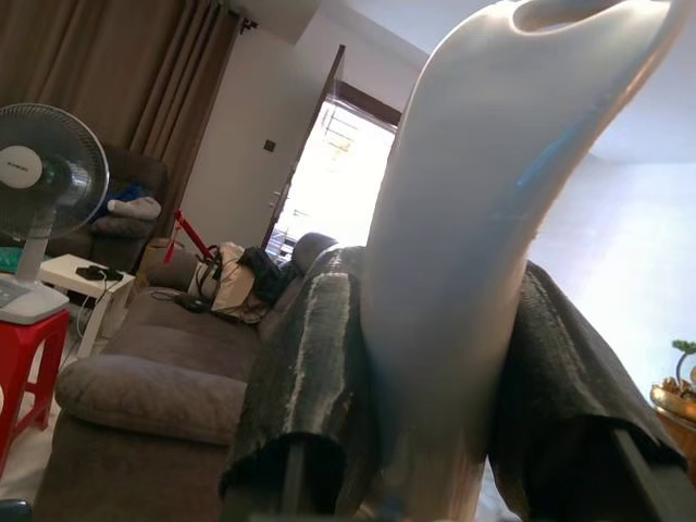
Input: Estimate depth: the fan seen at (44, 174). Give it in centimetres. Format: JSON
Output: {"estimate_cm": 118.3}
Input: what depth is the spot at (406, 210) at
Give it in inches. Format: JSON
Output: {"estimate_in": 2.4}
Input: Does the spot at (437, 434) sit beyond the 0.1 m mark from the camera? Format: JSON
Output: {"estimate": false}
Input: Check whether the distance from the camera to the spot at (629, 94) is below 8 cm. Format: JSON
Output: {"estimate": true}
